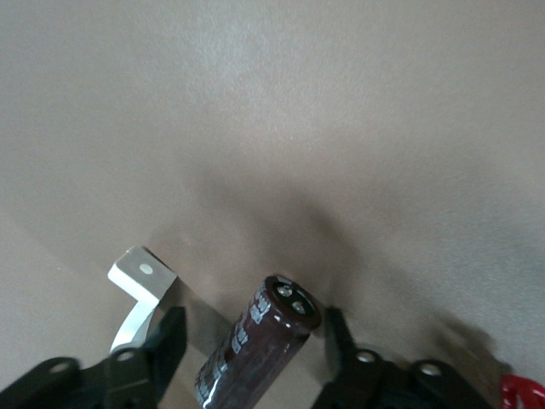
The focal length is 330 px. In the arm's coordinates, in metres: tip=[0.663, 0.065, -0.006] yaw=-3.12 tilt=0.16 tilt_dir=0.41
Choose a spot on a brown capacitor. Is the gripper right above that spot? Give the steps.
Brown capacitor: pixel (255, 345)
Where the gripper would land: (254, 332)
Offset right in the picture: about 0.006 m
Offset up in the picture: about 0.012 m (as if seen from straight overhead; perspective puts the point's pixel below the landing spot)
Picture right, in the arm's axes = (cos(yaw), sin(yaw)) = (cos(-3.12), sin(-3.12)) = (-1.000, -0.022)
Picture up, in the arm's axes = (-sin(yaw), cos(yaw)) = (0.022, -1.000)
Move = offset right * picture right + offset up * picture up = 0.006 * (-1.000, -0.022) + 0.012 * (0.022, -1.000) = (-0.006, -0.012) m
Target = tip + move = (0.663, 0.065) + (-0.006, -0.012) = (0.657, 0.053) m
Distance to move = sqrt((-0.006)^2 + (-0.012)^2) = 0.013 m
Lined up (within 0.02 m)? 0.013 < 0.02, so yes
